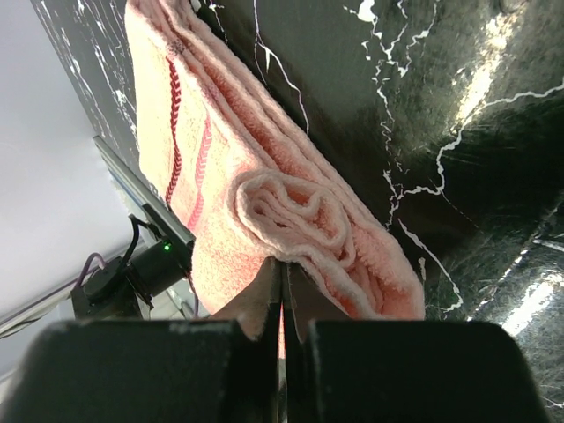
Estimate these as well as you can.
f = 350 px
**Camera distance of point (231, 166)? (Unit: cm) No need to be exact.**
15 cm

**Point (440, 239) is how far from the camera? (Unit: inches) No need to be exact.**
5 in

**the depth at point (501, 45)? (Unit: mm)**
74 mm

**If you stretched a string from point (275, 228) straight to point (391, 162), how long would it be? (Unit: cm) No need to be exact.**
5 cm

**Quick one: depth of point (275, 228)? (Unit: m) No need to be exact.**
0.12 m

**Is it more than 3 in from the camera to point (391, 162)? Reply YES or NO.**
YES

